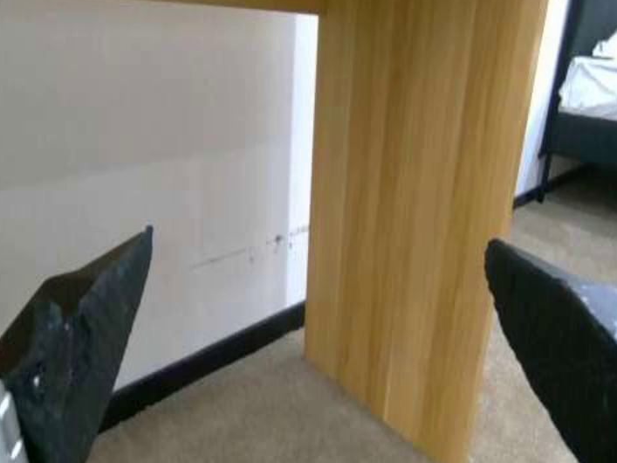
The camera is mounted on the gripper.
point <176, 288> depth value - 0.829 m
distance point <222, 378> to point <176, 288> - 0.199 m
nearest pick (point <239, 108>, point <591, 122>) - Point <239, 108>
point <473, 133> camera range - 0.638 m
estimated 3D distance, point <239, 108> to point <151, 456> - 0.520 m
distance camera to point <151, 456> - 0.739 m
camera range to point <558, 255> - 1.595 m
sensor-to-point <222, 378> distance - 0.923 m
